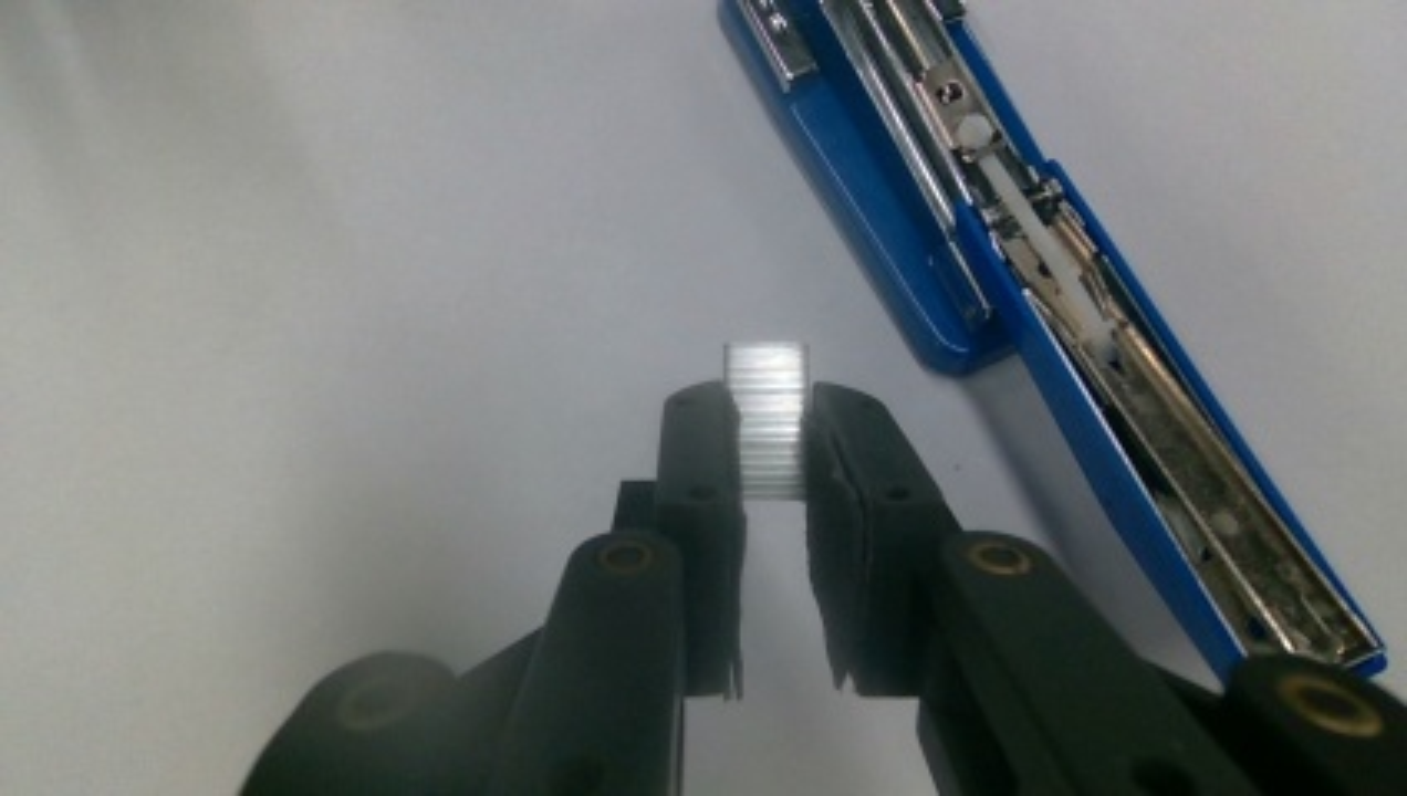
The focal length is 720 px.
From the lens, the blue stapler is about 15.6 cm away.
